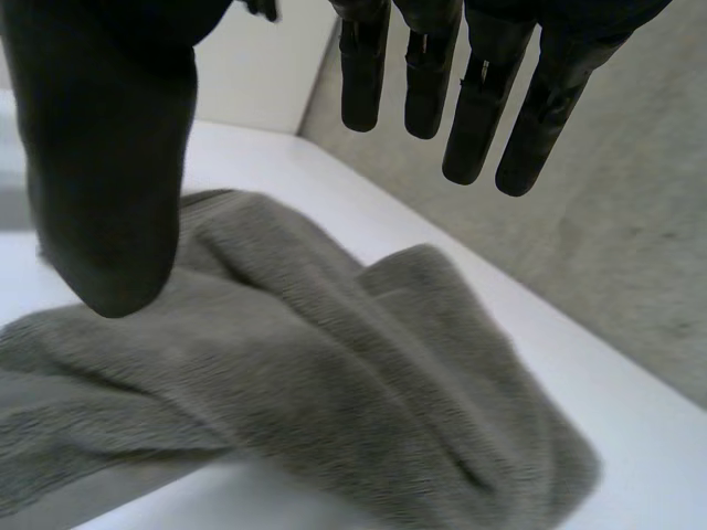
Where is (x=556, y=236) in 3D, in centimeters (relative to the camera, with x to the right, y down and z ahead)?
(31.0, -3.7, 65.1)

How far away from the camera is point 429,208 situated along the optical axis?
78.7 centimetres

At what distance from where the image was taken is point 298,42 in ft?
2.75

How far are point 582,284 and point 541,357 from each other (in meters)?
0.19

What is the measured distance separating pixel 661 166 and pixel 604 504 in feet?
1.43

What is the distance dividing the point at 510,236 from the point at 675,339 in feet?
0.84

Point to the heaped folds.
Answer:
(310, 377)

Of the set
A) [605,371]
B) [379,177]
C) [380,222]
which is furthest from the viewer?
[379,177]

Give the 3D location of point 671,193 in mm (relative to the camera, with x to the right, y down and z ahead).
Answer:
(414, -87, 555)

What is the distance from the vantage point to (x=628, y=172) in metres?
0.58

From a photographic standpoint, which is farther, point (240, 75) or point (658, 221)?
point (240, 75)

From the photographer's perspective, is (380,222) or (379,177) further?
(379,177)

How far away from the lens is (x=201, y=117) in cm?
78.3

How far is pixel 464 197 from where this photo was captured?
2.431ft

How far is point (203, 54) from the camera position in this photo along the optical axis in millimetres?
721

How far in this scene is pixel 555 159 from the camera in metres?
0.64

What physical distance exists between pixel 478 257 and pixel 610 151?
24.1 centimetres

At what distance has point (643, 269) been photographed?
1.910 ft
